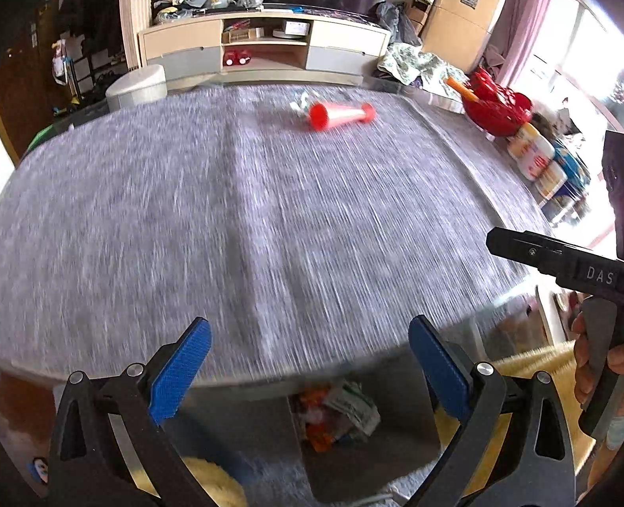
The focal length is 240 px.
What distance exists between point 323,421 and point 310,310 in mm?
386

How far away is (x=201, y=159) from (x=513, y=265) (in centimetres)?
36.5

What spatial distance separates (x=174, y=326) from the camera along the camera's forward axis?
5.38 inches

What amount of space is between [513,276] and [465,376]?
23.1 centimetres

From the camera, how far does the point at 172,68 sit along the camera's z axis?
0.91 m

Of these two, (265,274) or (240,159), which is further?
(240,159)

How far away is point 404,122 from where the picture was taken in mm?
328

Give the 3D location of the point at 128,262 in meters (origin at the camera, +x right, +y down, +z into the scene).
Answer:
(-0.144, 0.007, 0.151)

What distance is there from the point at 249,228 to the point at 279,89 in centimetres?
27.8

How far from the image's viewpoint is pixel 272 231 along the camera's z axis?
186mm

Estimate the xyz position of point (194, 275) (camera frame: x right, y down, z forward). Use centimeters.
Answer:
(-8.3, 1.6, 15.7)

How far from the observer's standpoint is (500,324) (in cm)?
60.3

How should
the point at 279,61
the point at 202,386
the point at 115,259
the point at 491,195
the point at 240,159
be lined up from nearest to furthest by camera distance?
the point at 202,386 → the point at 115,259 → the point at 240,159 → the point at 491,195 → the point at 279,61

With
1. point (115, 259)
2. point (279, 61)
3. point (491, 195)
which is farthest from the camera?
point (279, 61)

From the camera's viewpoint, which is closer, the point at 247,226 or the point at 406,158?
the point at 247,226

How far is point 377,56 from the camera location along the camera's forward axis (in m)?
1.13

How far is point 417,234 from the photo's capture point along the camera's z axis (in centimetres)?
20.9

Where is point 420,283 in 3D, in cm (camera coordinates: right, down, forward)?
(8.8, 2.4, 18.3)

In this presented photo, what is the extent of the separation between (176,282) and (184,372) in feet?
0.30

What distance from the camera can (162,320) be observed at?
0.449ft

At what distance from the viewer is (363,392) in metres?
0.42

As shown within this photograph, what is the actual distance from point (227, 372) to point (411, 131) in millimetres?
377

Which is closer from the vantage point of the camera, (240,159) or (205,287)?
(205,287)
